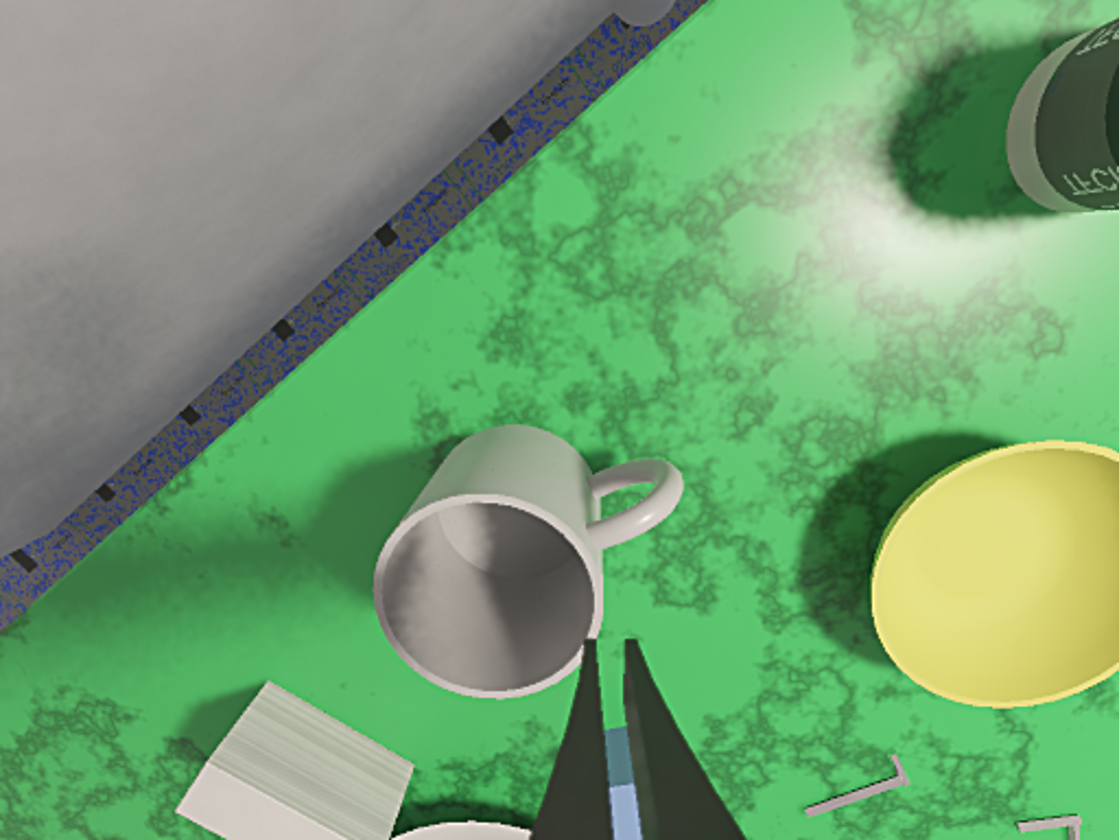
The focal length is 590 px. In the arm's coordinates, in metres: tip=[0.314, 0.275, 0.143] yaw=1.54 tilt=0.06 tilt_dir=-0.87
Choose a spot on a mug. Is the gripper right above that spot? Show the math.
Mug: at (508, 565)
Spot straight below the gripper: (602, 530)
Error right in the picture ≈ -0.043 m
Error up in the picture ≈ -0.051 m
Picture right, in the arm's axes = (cos(yaw), sin(yaw)) = (cos(1.54), sin(1.54)) = (0.031, 1.000)
Picture up, in the arm's axes = (-sin(yaw), cos(yaw)) = (-1.000, 0.031)
Move = error right × picture right + error up × picture up = -0.043 × (0.031, 1.000) + (-0.051) × (-1.000, 0.031) = (0.050, -0.045) m
New position = tip + move = (0.314, 0.275) + (0.050, -0.045) = (0.364, 0.230) m
Length of the move = √(0.050² + (-0.045)²) = 0.067 m
Lined up (within 0.02 m)? 0.067 ≥ 0.02, so no
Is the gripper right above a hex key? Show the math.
Hex key: at (864, 790)
Spot straight below the gripper: (602, 530)
Error right in the picture ≈ 0.139 m
Error up in the picture ≈ -0.179 m
Picture right, in the arm's axes = (cos(yaw), sin(yaw)) = (cos(1.54), sin(1.54)) = (0.031, 1.000)
Picture up, in the arm's axes = (-sin(yaw), cos(yaw)) = (-1.000, 0.031)
Move = error right × picture right + error up × picture up = 0.139 × (0.031, 1.000) + (-0.179) × (-1.000, 0.031) = (0.183, 0.133) m
New position = tip + move = (0.314, 0.275) + (0.183, 0.133) = (0.497, 0.408) m
Length of the move = √(0.183² + 0.133²) = 0.226 m
Lined up (within 0.02 m)? 0.226 ≥ 0.02, so no
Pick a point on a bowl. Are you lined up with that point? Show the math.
Bowl: at (1006, 576)
Spot straight below the gripper: (602, 530)
Error right in the picture ≈ 0.186 m
Error up in the picture ≈ -0.052 m
Picture right, in the arm's axes = (cos(yaw), sin(yaw)) = (cos(1.54), sin(1.54)) = (0.031, 1.000)
Picture up, in the arm's axes = (-sin(yaw), cos(yaw)) = (-1.000, 0.031)
Move = error right × picture right + error up × picture up = 0.186 × (0.031, 1.000) + (-0.052) × (-1.000, 0.031) = (0.058, 0.184) m
New position = tip + move = (0.314, 0.275) + (0.058, 0.184) = (0.372, 0.459) m
Length of the move = √(0.058² + 0.184²) = 0.193 m
Lined up (within 0.02 m)? 0.193 ≥ 0.02, so no
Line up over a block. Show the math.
Block: at (296, 777)
Spot straight below the gripper: (602, 530)
Error right in the picture ≈ -0.142 m
Error up in the picture ≈ -0.144 m
Picture right, in the arm's axes = (cos(yaw), sin(yaw)) = (cos(1.54), sin(1.54)) = (0.031, 1.000)
Picture up, in the arm's axes = (-sin(yaw), cos(yaw)) = (-1.000, 0.031)
Move = error right × picture right + error up × picture up = -0.142 × (0.031, 1.000) + (-0.144) × (-1.000, 0.031) = (0.140, -0.146) m
New position = tip + move = (0.314, 0.275) + (0.140, -0.146) = (0.454, 0.129) m
Length of the move = √(0.140² + (-0.146)²) = 0.202 m
Lined up before the move (within 0.02 m)? 0.202 ≥ 0.02, so no
